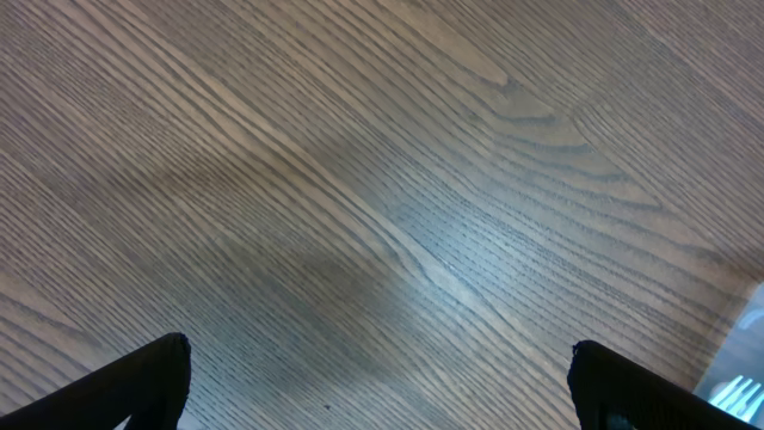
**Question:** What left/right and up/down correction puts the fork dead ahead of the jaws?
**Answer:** 228 millimetres to the right; 145 millimetres down

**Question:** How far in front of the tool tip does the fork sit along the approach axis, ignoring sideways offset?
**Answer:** 103 millimetres

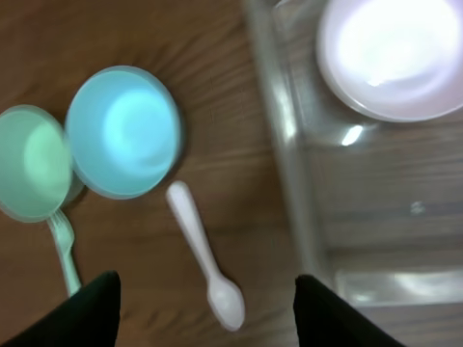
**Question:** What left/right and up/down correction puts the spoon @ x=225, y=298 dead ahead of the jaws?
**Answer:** 16 millimetres to the right; 184 millimetres down

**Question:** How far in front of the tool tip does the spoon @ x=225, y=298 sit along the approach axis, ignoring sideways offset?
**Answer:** 162 millimetres

